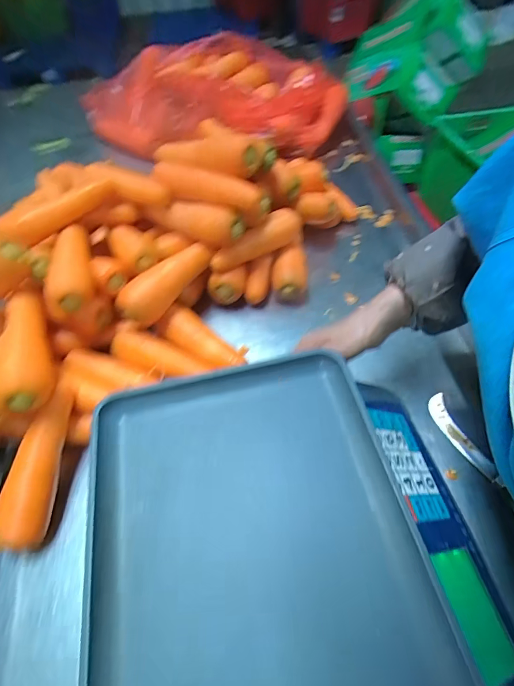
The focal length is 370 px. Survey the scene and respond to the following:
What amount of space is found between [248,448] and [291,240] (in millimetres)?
359

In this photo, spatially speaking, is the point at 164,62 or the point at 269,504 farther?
the point at 164,62

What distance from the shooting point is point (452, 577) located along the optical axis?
314mm

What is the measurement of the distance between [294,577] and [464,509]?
0.750 ft

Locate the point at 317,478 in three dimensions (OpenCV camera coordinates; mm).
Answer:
(52, 116, 319)

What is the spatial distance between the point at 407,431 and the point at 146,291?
366mm

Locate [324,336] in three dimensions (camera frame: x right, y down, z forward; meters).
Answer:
(0.070, -0.007, 0.388)

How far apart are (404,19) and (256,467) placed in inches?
57.65

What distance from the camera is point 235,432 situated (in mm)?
333

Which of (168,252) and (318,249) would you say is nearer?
(168,252)

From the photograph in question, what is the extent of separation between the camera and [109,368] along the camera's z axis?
0.495 meters

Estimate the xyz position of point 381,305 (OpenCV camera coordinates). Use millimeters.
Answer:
(126, -38, 377)

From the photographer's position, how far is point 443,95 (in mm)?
1241

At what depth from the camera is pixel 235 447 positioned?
0.328 metres

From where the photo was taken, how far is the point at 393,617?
26.6 cm

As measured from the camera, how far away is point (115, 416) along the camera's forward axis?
1.107ft

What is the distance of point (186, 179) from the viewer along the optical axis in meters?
0.522

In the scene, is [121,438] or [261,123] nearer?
[121,438]

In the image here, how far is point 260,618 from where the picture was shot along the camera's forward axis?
27.3 cm

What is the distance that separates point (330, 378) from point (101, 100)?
0.809 metres

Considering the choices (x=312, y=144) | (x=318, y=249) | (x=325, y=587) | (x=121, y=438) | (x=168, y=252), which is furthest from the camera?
(x=312, y=144)

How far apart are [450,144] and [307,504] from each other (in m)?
1.344

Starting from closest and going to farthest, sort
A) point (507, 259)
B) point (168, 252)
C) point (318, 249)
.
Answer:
point (507, 259)
point (168, 252)
point (318, 249)
